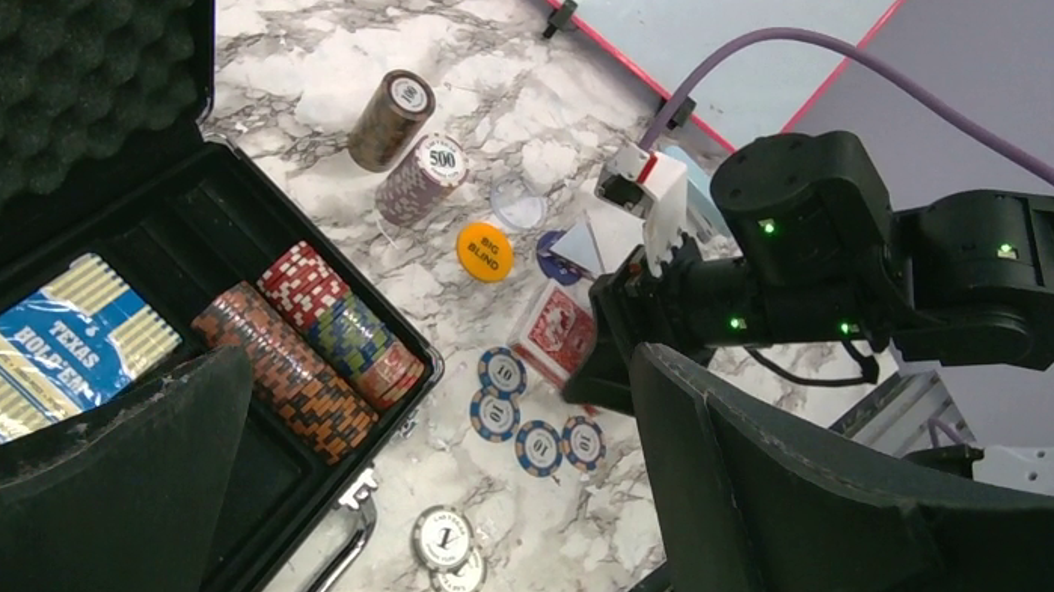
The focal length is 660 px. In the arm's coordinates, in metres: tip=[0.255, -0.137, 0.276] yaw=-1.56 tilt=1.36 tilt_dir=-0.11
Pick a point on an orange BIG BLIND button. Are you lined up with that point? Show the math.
Orange BIG BLIND button: pixel (484, 249)
Where the gripper would land if lowered vertically: (219, 496)
Gap right in the image ~ 0.165 m
Gap up in the image ~ 0.191 m
Image right, in the arm's axes = (cos(yaw), sin(yaw)) = (cos(-1.56), sin(-1.56)) = (0.011, -1.000)
Image up, in the arm's axes = (-sin(yaw), cos(yaw)) = (1.000, 0.011)
Move = gap right * image right + gap up * image up = 0.165 * (0.011, -1.000) + 0.191 * (1.000, 0.011) = (0.193, -0.163) m
Target = tip + move = (0.255, -0.137) + (0.193, -0.163) = (0.448, -0.300) m
Distance to move = sqrt(0.193**2 + (-0.163)**2) = 0.253 m
Lined up (within 0.02 m)? 0.253 >= 0.02, so no
